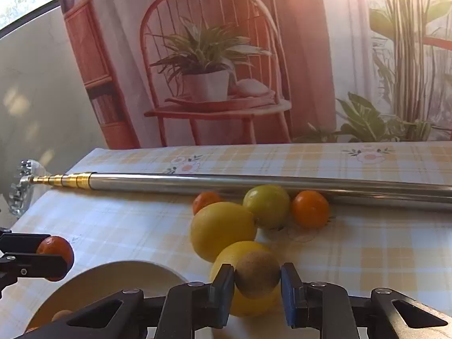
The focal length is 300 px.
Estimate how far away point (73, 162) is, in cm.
119.4
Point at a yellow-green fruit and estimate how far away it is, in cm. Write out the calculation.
Position in the image: (223, 224)
Endpoints: (191, 243), (249, 212)
Size in the image = sqrt((249 - 191)^2 + (243 - 212)^2) = 66 px
Real size: about 5.8 cm
Depth = focal length * real size / size in the image = 300 * 5.8 / 66 = 26.4 cm
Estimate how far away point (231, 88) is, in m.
0.722
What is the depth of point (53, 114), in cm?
105.0
